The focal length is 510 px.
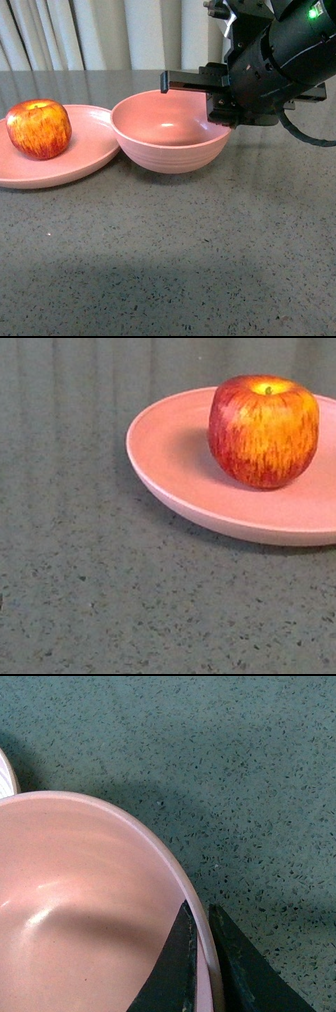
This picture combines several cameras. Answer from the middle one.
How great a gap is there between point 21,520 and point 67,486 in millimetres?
45

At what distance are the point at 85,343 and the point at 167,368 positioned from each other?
0.408 feet

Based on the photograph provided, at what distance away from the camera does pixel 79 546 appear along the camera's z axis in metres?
0.29

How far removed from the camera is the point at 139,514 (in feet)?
1.05

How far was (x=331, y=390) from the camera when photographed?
513 mm

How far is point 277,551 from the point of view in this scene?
0.962ft

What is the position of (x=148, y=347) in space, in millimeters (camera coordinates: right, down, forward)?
(-24, -190, 599)

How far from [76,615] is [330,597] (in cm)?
12.7

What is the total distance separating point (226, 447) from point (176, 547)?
0.231 feet

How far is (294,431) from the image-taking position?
30.1 centimetres

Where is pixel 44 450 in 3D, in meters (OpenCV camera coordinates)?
(-0.094, -0.043, 0.384)

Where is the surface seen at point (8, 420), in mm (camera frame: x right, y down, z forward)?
(-135, -72, 426)

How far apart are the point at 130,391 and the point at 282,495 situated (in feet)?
0.70

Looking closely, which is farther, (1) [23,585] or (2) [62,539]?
(2) [62,539]

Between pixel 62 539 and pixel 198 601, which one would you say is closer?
pixel 198 601

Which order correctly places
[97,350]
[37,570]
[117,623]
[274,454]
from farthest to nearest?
1. [97,350]
2. [274,454]
3. [37,570]
4. [117,623]

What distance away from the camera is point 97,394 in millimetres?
480

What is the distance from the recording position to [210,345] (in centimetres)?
61.6

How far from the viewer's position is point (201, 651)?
0.23 meters

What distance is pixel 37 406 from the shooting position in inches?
17.72

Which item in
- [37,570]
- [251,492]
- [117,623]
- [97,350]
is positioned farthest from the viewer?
[97,350]

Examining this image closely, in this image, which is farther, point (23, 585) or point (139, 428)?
point (139, 428)

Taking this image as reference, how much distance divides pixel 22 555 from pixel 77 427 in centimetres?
16.2
